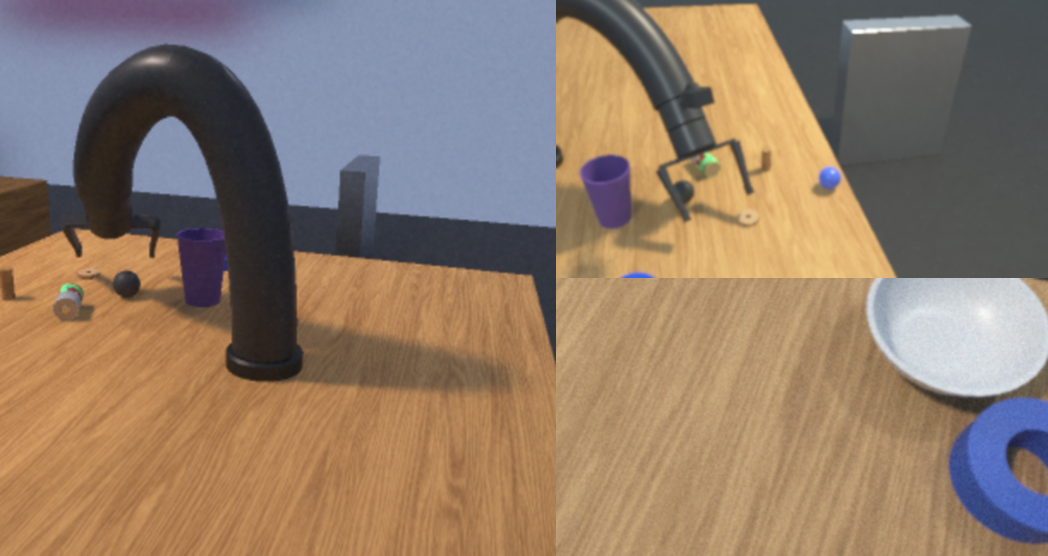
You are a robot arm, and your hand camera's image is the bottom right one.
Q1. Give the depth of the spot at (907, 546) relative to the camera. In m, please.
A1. 0.23

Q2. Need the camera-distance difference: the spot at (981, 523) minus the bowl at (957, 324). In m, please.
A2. -0.05

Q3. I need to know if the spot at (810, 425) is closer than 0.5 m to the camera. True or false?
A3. true

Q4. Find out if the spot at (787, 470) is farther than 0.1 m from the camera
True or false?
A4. true

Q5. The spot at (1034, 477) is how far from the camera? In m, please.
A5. 0.26

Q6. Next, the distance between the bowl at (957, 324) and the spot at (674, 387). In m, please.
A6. 0.16

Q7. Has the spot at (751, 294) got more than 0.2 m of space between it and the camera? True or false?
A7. true

